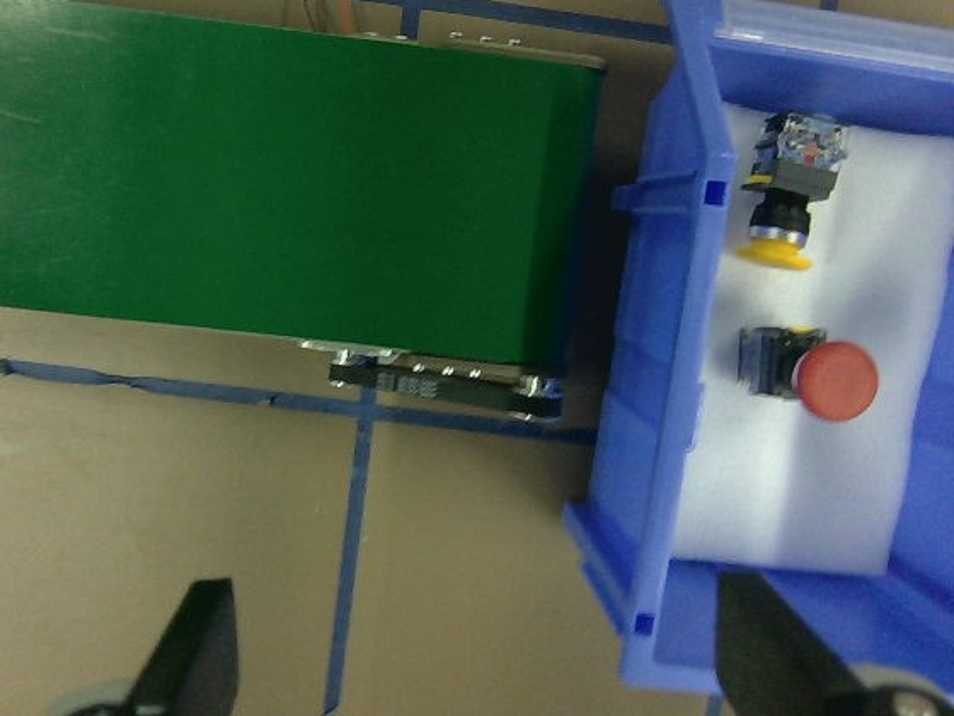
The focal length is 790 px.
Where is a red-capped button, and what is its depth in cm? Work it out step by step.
Pixel: (839, 374)
Opposite edges: (796, 381), (878, 381)
Span in the image = 878 - 796 = 82 px
Real span ≈ 3.8 cm
Depth = focal length × real span / span in the image = 790 × 3.8 / 82 = 36.6 cm
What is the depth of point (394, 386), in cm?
41.7
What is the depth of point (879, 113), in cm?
42.5
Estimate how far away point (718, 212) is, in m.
0.33
